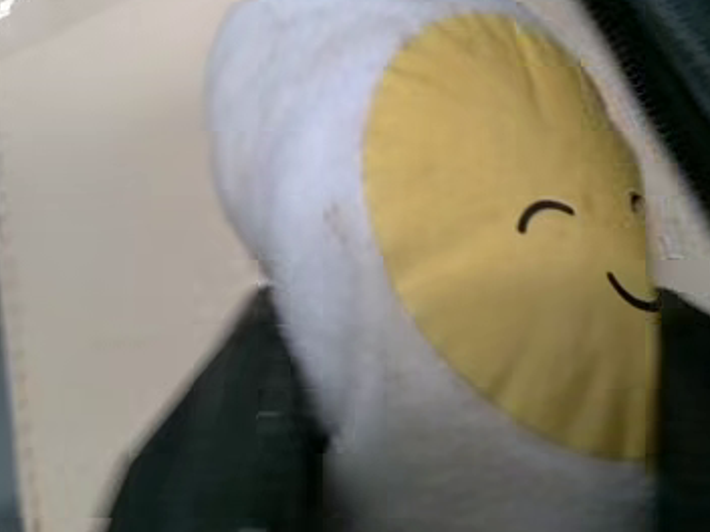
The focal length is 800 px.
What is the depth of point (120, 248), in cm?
14.8
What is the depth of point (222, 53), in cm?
9.5
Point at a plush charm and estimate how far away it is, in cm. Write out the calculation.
Pixel: (430, 186)
Opposite edges: (307, 382), (649, 282)
Apparent span = sqrt((649 - 307)^2 + (382 - 282)^2) = 356 px
Actual span: about 3.1 cm
Depth = focal length * actual span / apparent span = 800 * 3.1 / 356 = 7.0 cm
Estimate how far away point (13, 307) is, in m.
0.15
